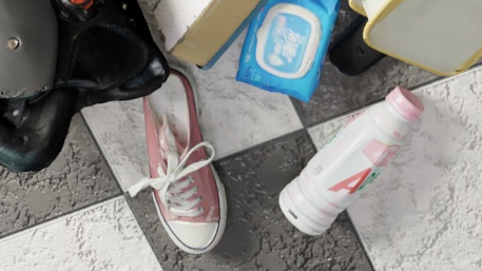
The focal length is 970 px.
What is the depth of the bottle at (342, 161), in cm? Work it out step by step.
Edges: (412, 93), (290, 223)
True size ~ 20.2 cm
Apparent size = sqrt((412 - 290)**2 + (223 - 93)**2) = 178 px
Depth = focal length * true size / apparent size = 970 * 20.2 / 178 = 110.1 cm
